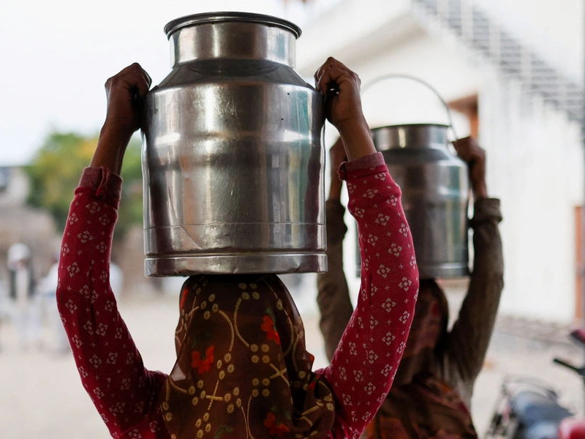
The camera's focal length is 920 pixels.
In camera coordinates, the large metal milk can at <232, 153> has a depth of 1.57m.
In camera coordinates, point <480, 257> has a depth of 2.09m.
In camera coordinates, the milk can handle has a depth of 2.28m.
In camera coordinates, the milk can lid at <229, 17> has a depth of 1.63m.
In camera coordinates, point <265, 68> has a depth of 1.62m.
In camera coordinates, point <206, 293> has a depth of 1.65m.
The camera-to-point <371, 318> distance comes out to 1.61m.
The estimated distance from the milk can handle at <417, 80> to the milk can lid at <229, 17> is 0.79m.
